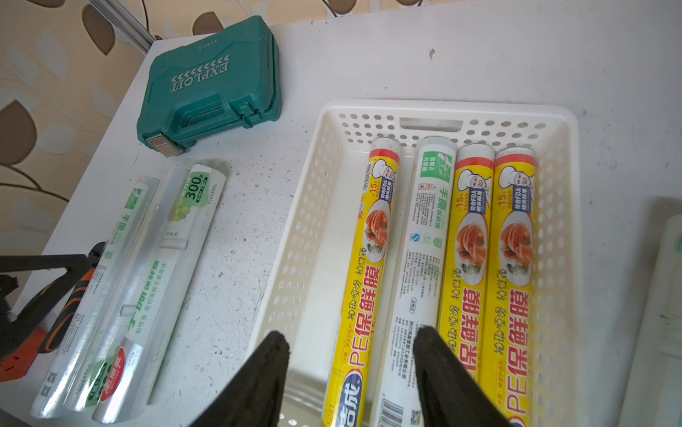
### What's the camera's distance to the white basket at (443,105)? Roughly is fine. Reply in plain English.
25 centimeters from the camera.

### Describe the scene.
A white plastic basket on a pale tabletop holds several long tubes of wrap with printed labels. To the left are a green hard case marked EXPLOIT and some long, clear and green-printed packages. Dark gripper fingers reach in from the bottom edge.

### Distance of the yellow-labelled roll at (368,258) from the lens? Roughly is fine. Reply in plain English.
26 centimeters or so.

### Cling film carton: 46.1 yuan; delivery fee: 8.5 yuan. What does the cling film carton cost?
46.1 yuan

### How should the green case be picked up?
By its handle, with the latches closed.

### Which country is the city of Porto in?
Portugal

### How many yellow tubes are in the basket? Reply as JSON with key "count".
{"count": 3}

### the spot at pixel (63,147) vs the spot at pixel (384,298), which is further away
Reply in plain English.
The spot at pixel (63,147) lies farther out.

